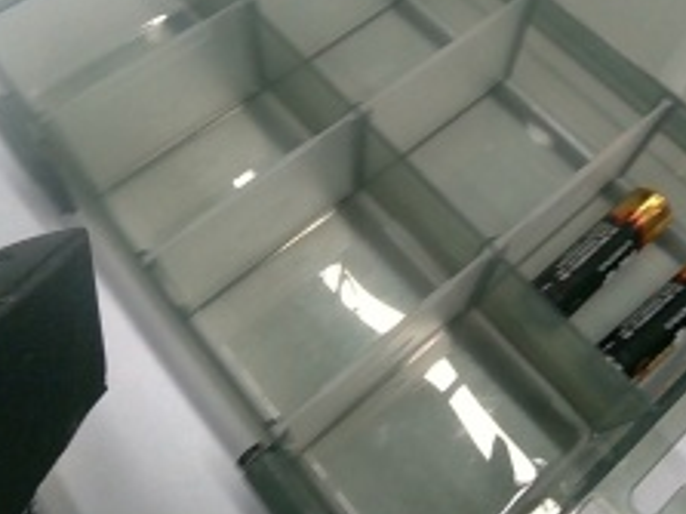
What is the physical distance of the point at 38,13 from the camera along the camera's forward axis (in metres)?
0.19

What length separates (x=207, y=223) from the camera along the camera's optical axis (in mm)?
157

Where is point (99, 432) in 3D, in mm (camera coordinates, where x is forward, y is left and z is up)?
(181, 64, -46)

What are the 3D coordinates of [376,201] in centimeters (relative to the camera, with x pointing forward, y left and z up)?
(19.8, -1.0, 1.7)

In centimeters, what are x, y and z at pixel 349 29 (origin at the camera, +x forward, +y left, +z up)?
(22.5, -0.2, 7.8)

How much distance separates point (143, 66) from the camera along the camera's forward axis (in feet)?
0.57

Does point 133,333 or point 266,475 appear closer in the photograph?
point 266,475

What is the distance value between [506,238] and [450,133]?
66mm

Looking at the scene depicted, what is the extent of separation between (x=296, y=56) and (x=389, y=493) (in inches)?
4.56

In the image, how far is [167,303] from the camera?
15.2 centimetres

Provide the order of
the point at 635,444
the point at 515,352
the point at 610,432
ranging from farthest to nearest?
the point at 515,352 → the point at 610,432 → the point at 635,444

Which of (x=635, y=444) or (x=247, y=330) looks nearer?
(x=635, y=444)

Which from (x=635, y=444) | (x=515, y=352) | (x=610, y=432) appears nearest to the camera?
(x=635, y=444)

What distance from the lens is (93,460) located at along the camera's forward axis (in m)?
0.18

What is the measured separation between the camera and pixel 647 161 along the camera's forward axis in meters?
0.19

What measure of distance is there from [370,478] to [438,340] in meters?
0.04

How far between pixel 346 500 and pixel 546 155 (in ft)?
0.39

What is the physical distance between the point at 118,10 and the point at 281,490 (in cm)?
15.7

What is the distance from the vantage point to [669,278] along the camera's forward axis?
191 mm

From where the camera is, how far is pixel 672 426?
140mm

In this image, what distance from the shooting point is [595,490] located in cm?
13.8

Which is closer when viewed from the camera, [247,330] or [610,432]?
[610,432]

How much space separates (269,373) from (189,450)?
0.03 m
